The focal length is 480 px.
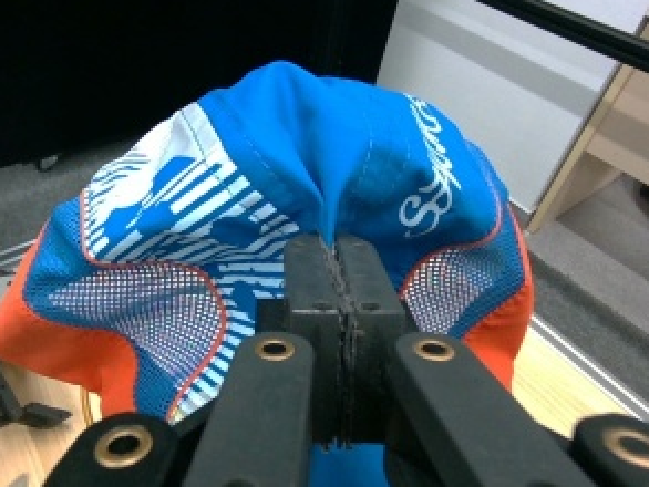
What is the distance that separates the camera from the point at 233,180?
0.120 meters

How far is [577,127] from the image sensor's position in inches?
54.24

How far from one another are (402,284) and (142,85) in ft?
4.911

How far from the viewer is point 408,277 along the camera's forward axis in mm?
147

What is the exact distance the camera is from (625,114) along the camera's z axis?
1298 millimetres

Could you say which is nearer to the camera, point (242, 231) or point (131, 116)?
point (242, 231)

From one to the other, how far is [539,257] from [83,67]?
4.825ft

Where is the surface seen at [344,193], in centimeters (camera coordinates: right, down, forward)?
(0.5, -1.3, 12.2)

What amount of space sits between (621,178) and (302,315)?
2.220 m

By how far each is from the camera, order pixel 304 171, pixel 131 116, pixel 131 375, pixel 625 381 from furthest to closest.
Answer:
pixel 131 116, pixel 625 381, pixel 131 375, pixel 304 171

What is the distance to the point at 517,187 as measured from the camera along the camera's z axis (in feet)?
5.221

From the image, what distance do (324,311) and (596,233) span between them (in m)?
1.854

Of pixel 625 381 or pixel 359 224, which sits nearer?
pixel 359 224

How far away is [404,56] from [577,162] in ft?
2.143

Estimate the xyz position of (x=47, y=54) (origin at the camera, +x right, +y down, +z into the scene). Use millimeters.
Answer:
(-722, -495, 1189)

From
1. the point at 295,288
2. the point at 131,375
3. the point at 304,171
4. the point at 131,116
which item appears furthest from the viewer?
the point at 131,116

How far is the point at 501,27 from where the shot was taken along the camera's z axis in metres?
1.394

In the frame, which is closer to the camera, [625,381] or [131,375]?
[131,375]

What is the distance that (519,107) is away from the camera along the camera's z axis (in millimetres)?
1463

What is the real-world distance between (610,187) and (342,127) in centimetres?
208.6

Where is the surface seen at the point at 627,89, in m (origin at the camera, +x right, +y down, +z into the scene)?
(0.759, -0.388, 1.271)

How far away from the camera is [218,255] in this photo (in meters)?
0.132

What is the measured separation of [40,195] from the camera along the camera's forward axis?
143.3cm
